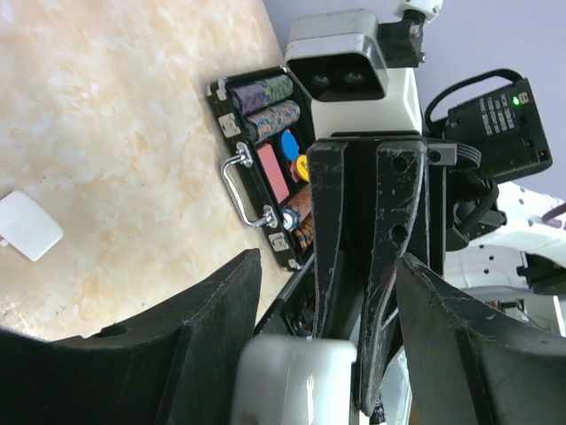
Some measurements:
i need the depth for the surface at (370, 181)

18.9 cm

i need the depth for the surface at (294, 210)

60.2 cm

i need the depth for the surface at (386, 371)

18.2 cm

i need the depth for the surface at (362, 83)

17.8 cm

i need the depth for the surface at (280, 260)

59.6 cm

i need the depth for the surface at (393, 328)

19.1 cm

